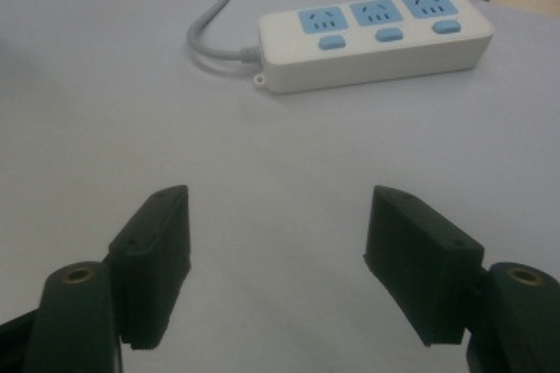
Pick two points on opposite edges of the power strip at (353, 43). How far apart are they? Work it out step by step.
Real size ≈ 16.5 cm
Edges: (263, 55), (491, 25)
Size in pixels = √((491 − 263)² + (55 − 25)²) = 230 px
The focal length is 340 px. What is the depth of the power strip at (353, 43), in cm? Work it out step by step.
Depth = focal length × real size / size in pixels = 340 × 16.5 / 230 = 24.4 cm
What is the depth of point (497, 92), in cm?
24.5
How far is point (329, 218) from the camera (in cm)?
20.0
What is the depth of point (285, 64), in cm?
24.0
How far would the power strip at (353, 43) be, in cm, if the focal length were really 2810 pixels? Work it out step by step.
Depth = focal length × real size / size in pixels = 2810 × 16.5 / 230 = 201.6 cm
